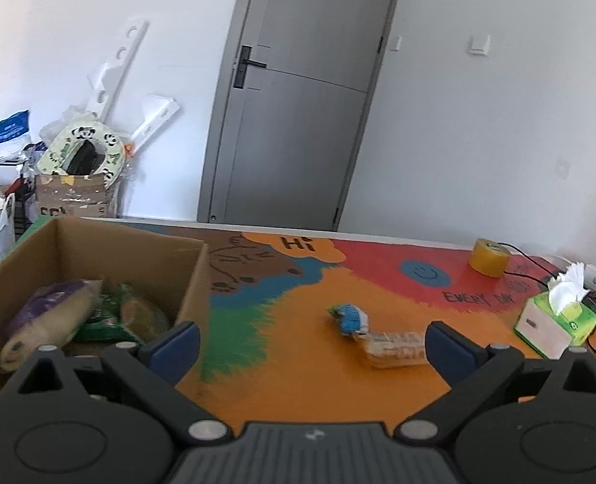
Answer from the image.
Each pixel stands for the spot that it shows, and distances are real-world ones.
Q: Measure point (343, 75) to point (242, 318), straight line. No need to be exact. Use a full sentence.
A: Point (343, 75) and point (242, 318) are 1.8 m apart.
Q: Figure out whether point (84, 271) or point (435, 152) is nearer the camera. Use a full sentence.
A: Measured from the camera, the closer of point (435, 152) and point (84, 271) is point (84, 271).
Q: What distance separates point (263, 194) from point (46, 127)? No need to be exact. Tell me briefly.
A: Straight-line distance, point (263, 194) to point (46, 127): 1.3 m.
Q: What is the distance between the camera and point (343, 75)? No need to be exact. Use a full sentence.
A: The camera sees point (343, 75) at a depth of 1.9 m.
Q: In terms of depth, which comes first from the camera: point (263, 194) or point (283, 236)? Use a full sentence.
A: Between point (263, 194) and point (283, 236), the one that comes first in depth is point (283, 236).
